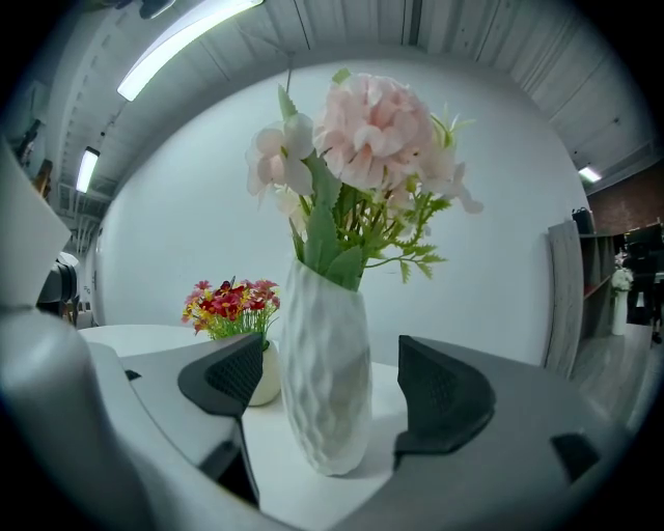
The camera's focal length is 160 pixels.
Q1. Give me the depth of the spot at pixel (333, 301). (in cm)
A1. The spot at pixel (333, 301) sits about 8.7 centimeters away.

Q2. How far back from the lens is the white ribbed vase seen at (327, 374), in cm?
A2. 8.0 centimeters or so.

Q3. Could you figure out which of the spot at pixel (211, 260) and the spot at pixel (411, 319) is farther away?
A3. My answer is the spot at pixel (211, 260).

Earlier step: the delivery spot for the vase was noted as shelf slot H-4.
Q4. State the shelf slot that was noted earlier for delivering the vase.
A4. The noted shelf slot was H-4.

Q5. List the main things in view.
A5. In view are a tall white vase with pink flowers, a smaller pot of red and yellow flowers, a white table, gripper jaws, ceiling lights and a shelf unit.

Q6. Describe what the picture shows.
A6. A wide-angle view from a gripper shows its two dark-padded jaws on either side of a tall white vase of pale pink flowers on a white table, with a smaller pot of red and yellow flowers behind it.

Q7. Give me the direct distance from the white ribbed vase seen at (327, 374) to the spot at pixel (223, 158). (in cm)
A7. My estimate is 87.7 centimeters.

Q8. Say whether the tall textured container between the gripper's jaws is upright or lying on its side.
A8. It is standing upright.

